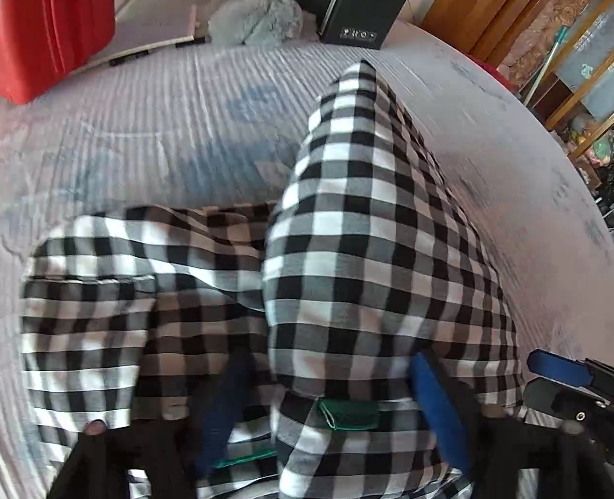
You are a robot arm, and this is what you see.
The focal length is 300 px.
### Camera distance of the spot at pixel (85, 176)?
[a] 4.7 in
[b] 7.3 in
b

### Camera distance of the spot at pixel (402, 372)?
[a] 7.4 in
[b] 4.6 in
b

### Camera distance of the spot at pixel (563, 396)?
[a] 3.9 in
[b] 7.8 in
a

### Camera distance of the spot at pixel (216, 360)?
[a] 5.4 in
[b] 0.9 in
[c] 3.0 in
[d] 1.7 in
a

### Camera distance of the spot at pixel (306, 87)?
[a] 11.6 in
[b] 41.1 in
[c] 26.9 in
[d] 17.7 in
a

